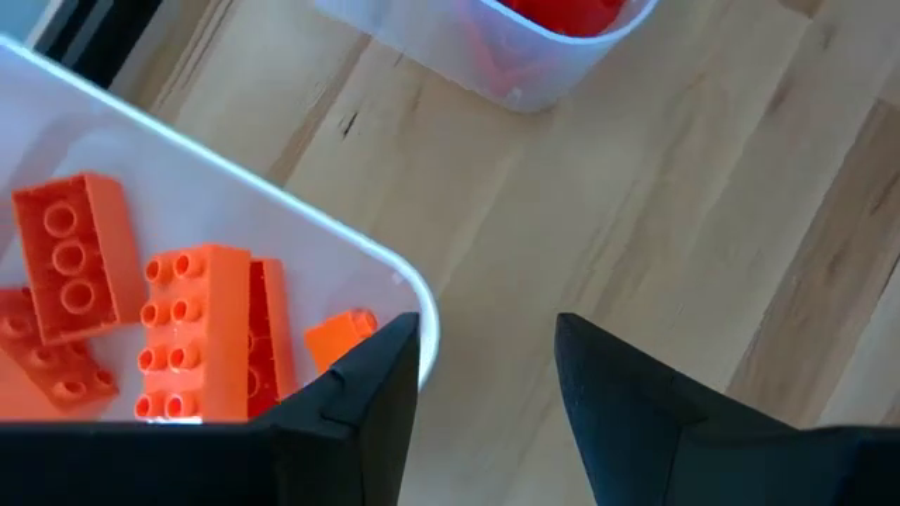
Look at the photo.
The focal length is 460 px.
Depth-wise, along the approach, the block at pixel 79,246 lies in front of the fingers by 3.0 inches.
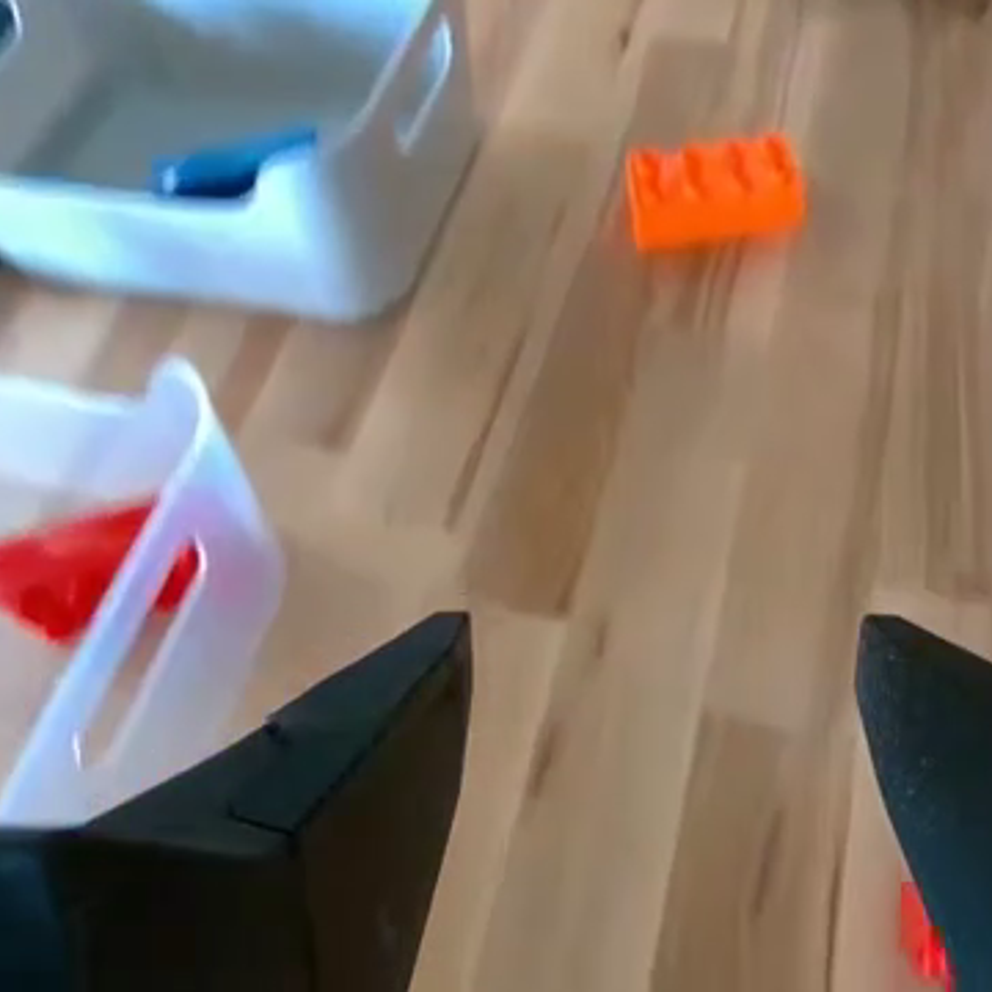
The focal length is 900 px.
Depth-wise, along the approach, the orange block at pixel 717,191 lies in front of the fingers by 9.8 inches.
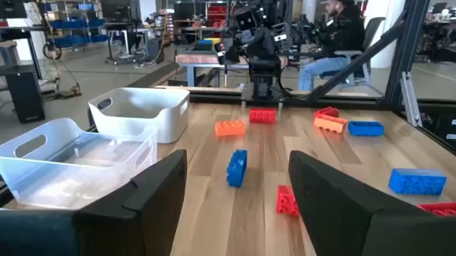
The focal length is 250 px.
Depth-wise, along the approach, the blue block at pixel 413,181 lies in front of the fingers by 8.2 inches.
